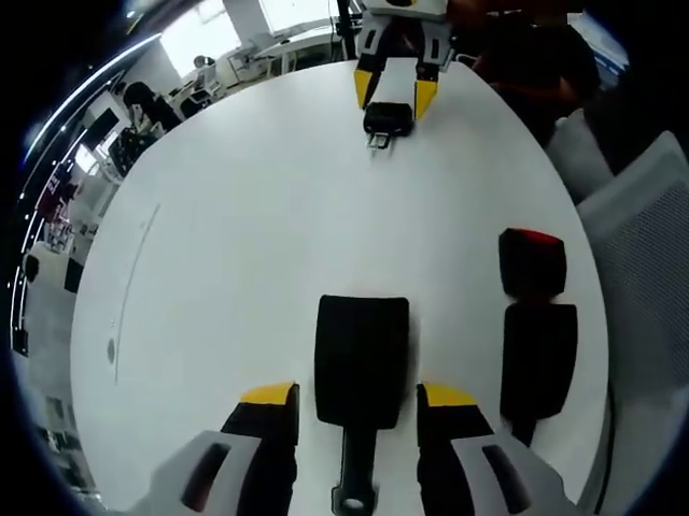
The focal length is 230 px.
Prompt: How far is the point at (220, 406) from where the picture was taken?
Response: Estimated at 13.9 centimetres.

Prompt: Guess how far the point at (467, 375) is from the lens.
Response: That's 12.5 centimetres.

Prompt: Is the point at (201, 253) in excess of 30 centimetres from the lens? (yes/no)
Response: No.

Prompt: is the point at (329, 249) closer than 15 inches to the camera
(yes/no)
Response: Yes.

